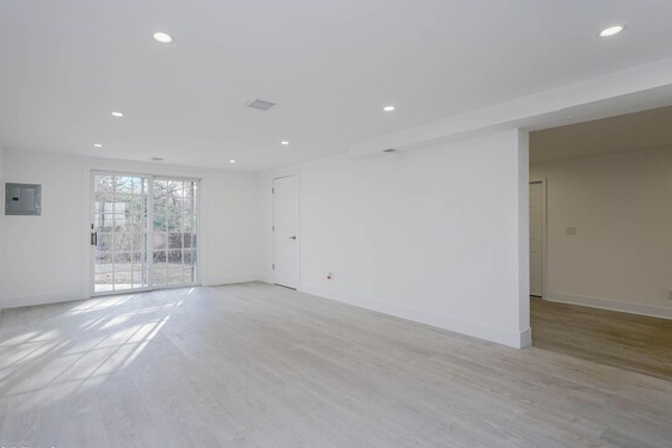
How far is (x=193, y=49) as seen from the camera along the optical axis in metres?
2.25

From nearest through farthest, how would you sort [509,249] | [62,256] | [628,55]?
[628,55], [509,249], [62,256]

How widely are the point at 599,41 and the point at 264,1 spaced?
210cm

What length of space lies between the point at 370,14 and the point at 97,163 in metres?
5.63

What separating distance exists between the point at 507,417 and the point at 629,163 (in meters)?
4.90

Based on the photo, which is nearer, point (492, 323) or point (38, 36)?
point (38, 36)

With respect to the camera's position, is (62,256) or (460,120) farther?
(62,256)

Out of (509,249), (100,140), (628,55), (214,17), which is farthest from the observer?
(100,140)

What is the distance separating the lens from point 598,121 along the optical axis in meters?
3.89

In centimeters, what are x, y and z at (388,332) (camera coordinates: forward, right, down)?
(407, 60, 125)

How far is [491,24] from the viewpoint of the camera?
81.1 inches

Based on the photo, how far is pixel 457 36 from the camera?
7.15 ft

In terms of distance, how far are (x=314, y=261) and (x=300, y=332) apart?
88.7 inches

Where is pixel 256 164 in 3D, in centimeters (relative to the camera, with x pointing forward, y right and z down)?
(657, -153, -113)

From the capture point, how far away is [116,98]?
3.08 meters

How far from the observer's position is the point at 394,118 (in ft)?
12.7

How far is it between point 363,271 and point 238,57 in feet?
11.9

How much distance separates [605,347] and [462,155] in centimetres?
245

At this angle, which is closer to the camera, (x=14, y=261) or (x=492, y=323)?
(x=492, y=323)

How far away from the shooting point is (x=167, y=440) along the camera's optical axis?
6.54 feet

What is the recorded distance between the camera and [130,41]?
2.13 metres

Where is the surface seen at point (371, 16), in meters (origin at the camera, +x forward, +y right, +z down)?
(1.95, 0.19, -1.15)

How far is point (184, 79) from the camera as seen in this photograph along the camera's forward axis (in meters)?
2.72
